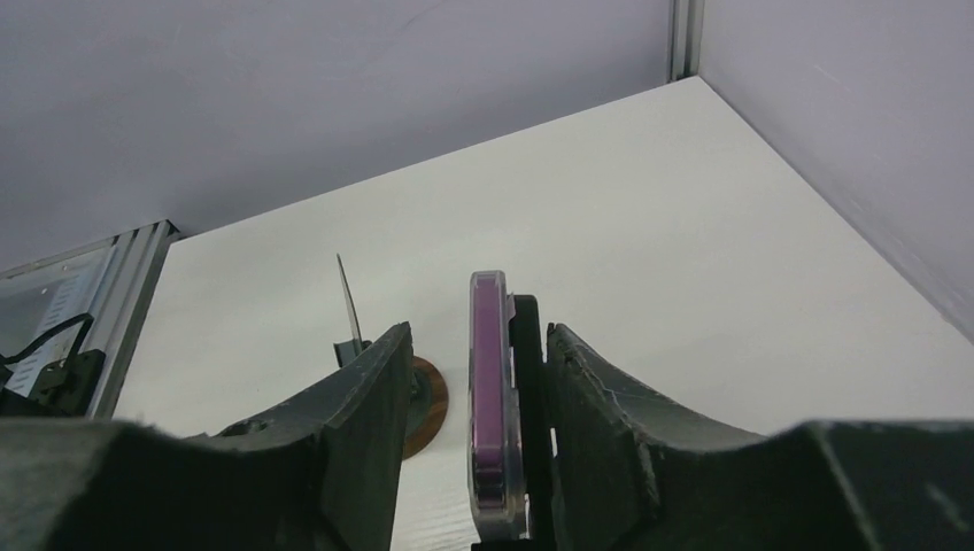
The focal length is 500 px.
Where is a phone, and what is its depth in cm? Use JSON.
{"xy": [499, 507], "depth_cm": 10.8}
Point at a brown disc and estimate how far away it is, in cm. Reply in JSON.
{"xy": [420, 436], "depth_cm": 38.2}
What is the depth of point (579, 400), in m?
0.094
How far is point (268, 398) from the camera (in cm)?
44.6
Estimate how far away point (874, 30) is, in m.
0.354
